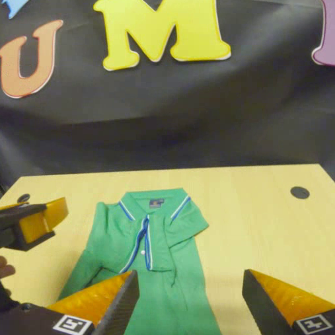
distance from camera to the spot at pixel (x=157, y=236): 39 centimeters
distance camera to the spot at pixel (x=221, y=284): 29 centimeters
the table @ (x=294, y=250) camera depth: 33 centimeters
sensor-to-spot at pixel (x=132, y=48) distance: 47 centimeters
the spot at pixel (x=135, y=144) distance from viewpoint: 64 centimeters
